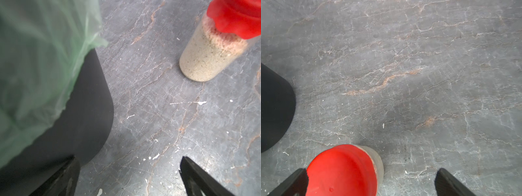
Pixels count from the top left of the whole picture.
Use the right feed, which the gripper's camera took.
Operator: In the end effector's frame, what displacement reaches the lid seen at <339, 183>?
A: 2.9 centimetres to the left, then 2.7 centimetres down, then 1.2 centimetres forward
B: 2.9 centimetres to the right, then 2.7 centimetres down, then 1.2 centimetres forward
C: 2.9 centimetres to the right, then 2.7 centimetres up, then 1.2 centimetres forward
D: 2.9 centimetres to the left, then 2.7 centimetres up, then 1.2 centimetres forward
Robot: A: 2.9 centimetres to the left, then 2.7 centimetres down, then 1.2 centimetres forward
